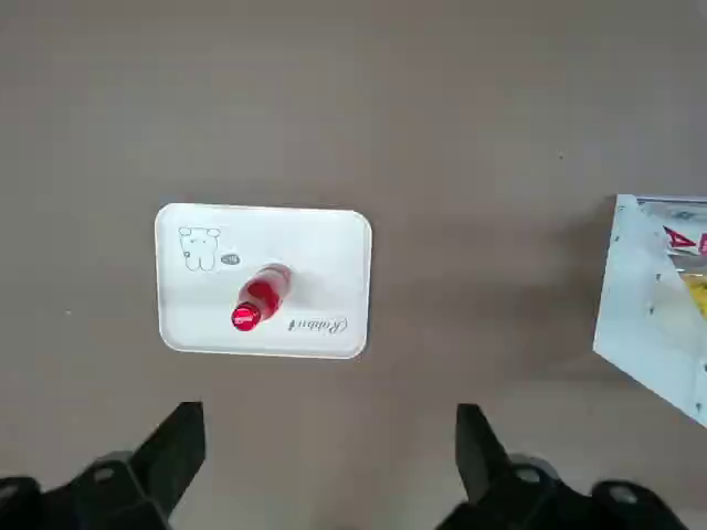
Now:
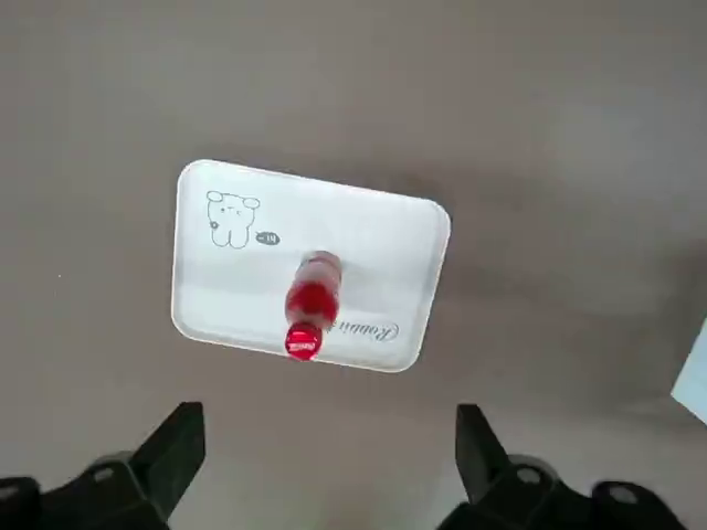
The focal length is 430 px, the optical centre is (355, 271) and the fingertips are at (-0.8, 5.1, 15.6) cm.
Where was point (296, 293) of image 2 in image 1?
[245, 288]
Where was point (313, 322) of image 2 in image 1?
[254, 304]
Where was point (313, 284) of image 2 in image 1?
[259, 282]
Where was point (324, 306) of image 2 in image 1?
[266, 295]
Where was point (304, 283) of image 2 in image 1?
[252, 282]
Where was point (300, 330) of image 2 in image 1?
[243, 307]
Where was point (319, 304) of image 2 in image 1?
[262, 293]
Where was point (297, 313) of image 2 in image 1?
[243, 298]
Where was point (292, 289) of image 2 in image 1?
[243, 287]
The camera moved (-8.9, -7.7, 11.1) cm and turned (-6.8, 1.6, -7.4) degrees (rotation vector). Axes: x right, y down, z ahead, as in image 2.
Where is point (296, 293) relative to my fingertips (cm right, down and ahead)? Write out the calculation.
In image 1: (245, 288)
Lens distortion: small
Corrected for the turn = (245, 288) rotated by (6.8, -1.6, 7.4) degrees = (234, 222)
Parallax in y = 222 - 293 = -71 px
Pixels from centre = 222 - 271 = -49 px
Depth = (focal length × move down - pixels from centre × move ahead) / parallax = (430 × (-7.7) - (-49) × 11.1) / (-71) = (-3311 - (-543.9)) / (-71) = -2767.1 / (-71) = 39.0 cm
Right of the camera = (x - centre x) × depth / focal length = (296 - 355) × 39.0 / 430 = -5.4 cm
Down from the camera = (y - centre y) × depth / focal length = (293 - 271) × 39.0 / 430 = 2.0 cm
Offset = (right, down, depth) - fingertips = (-5.4, 2.0, 39.0) - (-0.8, 5.1, 15.6) = (-4.6, -3.1, 23.4) cm
Between the fingers? no
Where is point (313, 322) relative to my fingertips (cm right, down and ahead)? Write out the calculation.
In image 1: (254, 304)
Lens distortion: small
Corrected for the turn = (254, 304) rotated by (6.8, -1.6, 7.4) degrees = (241, 239)
Parallax in y = 239 - 322 = -83 px
Pixels from centre = 239 - 271 = -32 px
Depth = (focal length × move down - pixels from centre × move ahead) / parallax = (430 × (-7.7) - (-32) × 11.1) / (-83) = (-3311 - (-355.2)) / (-83) = -2955.8 / (-83) = 35.6 cm
Right of the camera = (x - centre x) × depth / focal length = (313 - 355) × 35.6 / 430 = -3.5 cm
Down from the camera = (y - centre y) × depth / focal length = (322 - 271) × 35.6 / 430 = 4.2 cm
Offset = (right, down, depth) - fingertips = (-3.5, 4.2, 35.6) - (-0.8, 5.1, 15.6) = (-2.7, -0.9, 20.0) cm
Between the fingers? no
